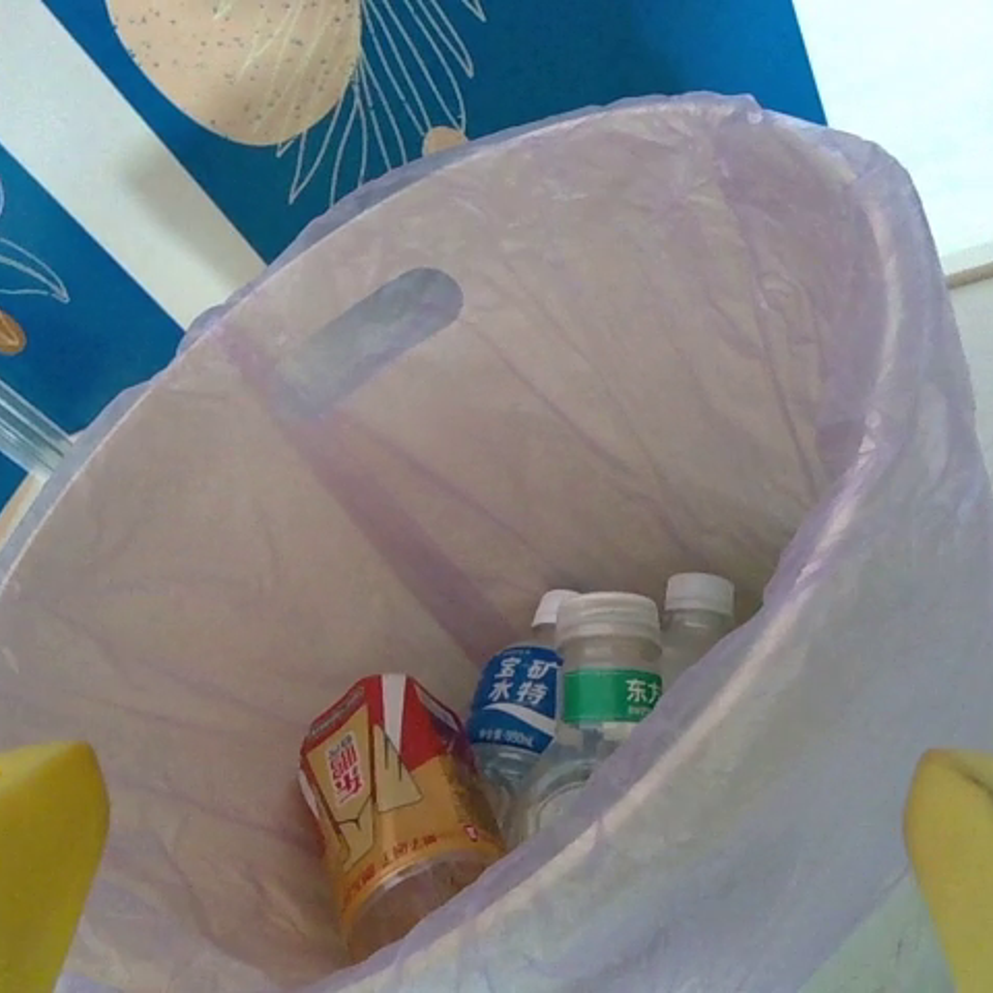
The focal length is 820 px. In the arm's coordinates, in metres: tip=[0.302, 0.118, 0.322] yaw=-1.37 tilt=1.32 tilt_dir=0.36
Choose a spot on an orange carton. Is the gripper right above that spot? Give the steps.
Orange carton: pixel (385, 809)
Going straight down, the gripper lands at: (557, 830)
Gap right in the picture ≈ -0.115 m
Gap up in the picture ≈ 0.075 m
Picture right, in the arm's axes = (cos(yaw), sin(yaw)) = (cos(-1.37), sin(-1.37)) = (0.199, -0.980)
Picture up, in the arm's axes = (-sin(yaw), cos(yaw)) = (0.980, 0.199)
Move = gap right × picture right + gap up × picture up = -0.115 × (0.199, -0.980) + 0.075 × (0.980, 0.199) = (0.051, 0.128) m
New position = tip + move = (0.302, 0.118) + (0.051, 0.128) = (0.353, 0.246) m
Length of the move = √(0.051² + 0.128²) = 0.138 m
Lined up (within 0.02 m)? 0.138 ≥ 0.02, so no
